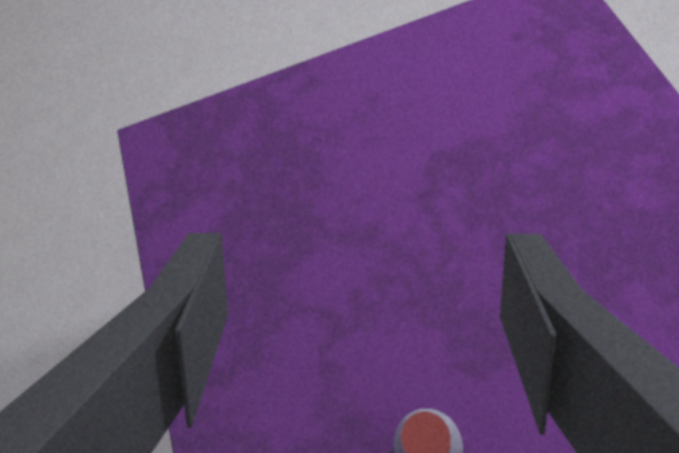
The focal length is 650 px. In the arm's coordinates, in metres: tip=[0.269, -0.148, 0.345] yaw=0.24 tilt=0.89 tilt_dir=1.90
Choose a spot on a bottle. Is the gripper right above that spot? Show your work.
Bottle: pixel (427, 437)
Spot straight below the gripper: (418, 436)
Gap right in the picture ≈ 0.005 m
Gap up in the picture ≈ 0.000 m
Picture right, in the arm's axes = (cos(yaw), sin(yaw)) = (cos(0.24), sin(0.24)) = (0.971, 0.238)
Picture up, in the arm's axes = (-sin(yaw), cos(yaw)) = (-0.238, 0.971)
Move = gap right × picture right + gap up × picture up = 0.005 × (0.971, 0.238) + 0.000 × (-0.238, 0.971) = (0.005, 0.001) m
Goal = tip + move = (0.269, -0.148) + (0.005, 0.001) = (0.274, -0.147) m
Distance to move = √(0.005² + 0.001²) = 0.005 m
Lined up (within 0.02 m)? 0.005 < 0.02, so yes
